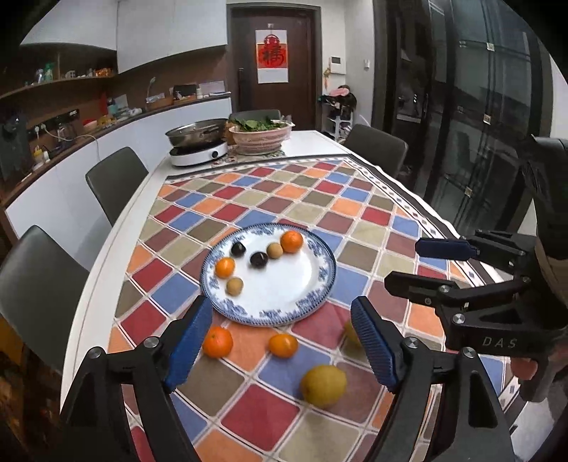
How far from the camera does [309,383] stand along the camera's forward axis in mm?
184

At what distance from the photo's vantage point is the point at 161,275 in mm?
348

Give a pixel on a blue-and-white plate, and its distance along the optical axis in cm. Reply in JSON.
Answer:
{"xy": [284, 284], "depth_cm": 32.8}

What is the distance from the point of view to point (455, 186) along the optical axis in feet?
3.558

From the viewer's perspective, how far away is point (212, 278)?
0.330 meters

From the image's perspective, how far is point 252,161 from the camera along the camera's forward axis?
0.753m

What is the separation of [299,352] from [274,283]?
0.116 meters

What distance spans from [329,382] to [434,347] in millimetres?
175

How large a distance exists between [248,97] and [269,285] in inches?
90.85

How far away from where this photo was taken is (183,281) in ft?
1.108

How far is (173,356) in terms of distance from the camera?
0.068 m

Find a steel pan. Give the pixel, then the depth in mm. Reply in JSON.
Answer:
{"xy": [192, 136], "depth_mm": 686}

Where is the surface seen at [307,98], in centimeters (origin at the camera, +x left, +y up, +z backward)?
(-29.3, 161.8, -207.7)

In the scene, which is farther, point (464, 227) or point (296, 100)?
point (296, 100)

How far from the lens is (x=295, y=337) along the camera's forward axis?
265mm

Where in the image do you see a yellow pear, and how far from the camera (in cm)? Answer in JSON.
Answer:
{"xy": [323, 386], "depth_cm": 17.7}

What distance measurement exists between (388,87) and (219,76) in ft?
5.122

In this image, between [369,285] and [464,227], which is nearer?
[369,285]

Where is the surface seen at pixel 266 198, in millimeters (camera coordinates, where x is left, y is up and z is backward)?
(38, 106, -535)
